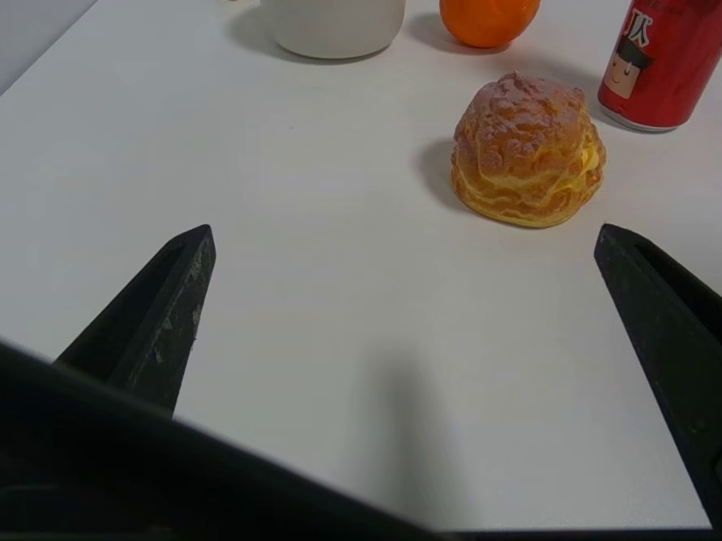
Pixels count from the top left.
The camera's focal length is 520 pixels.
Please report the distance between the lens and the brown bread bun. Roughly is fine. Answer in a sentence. It's roughly 0.23 m from the lens.
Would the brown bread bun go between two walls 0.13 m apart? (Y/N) Y
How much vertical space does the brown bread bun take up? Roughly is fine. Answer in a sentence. It's 0.06 m tall.
